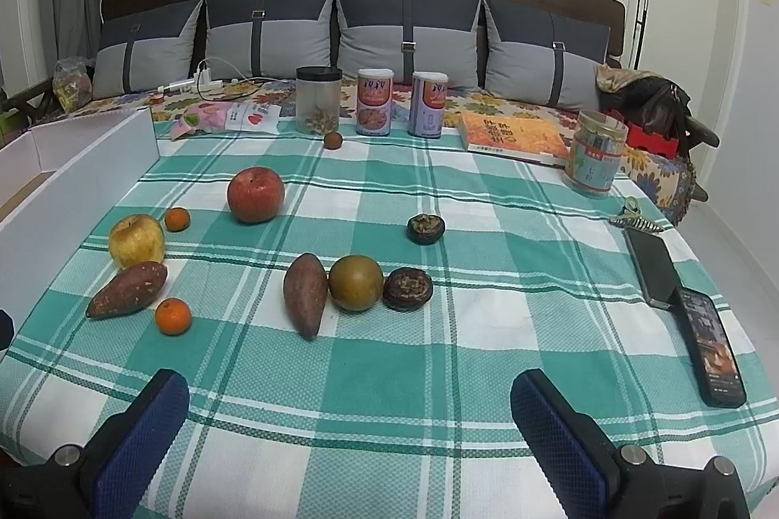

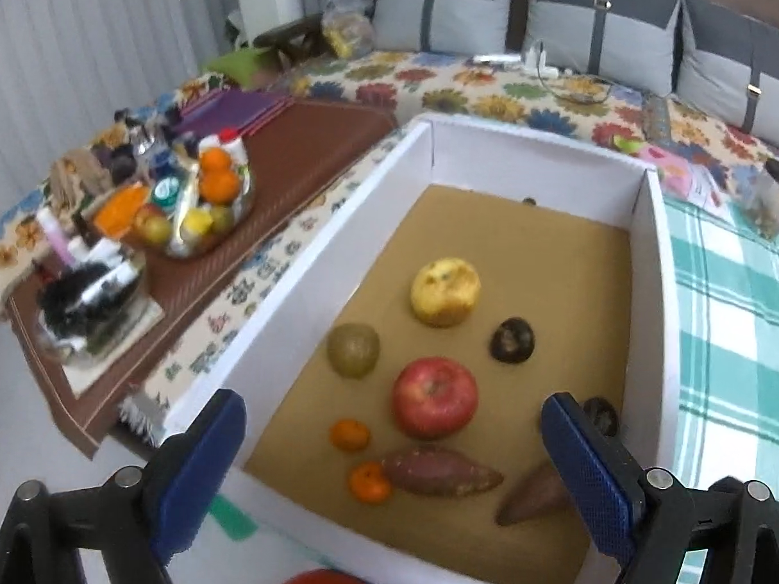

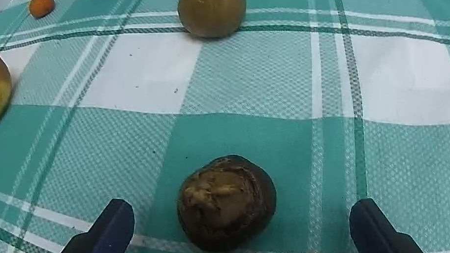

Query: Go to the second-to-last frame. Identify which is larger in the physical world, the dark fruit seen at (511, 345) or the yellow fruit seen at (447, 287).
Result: the yellow fruit
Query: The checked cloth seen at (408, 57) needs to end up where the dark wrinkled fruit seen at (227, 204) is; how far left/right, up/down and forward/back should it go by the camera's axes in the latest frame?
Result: 11.8 cm left, 7.3 cm down, 6.9 cm back
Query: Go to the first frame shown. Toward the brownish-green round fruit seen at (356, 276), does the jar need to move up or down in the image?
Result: down
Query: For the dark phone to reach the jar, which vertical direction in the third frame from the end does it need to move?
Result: up
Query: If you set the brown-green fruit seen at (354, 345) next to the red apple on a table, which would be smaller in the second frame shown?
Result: the brown-green fruit
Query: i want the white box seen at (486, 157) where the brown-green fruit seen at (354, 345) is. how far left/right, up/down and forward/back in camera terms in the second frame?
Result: 15.7 cm left, 22.1 cm down, 15.8 cm back
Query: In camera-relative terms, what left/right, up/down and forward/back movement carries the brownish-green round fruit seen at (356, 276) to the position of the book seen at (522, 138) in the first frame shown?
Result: 32.2 cm right, 24.4 cm up, 32.5 cm forward
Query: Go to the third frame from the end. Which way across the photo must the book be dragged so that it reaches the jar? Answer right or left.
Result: left
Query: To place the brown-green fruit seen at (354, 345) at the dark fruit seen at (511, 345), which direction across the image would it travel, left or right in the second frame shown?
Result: right
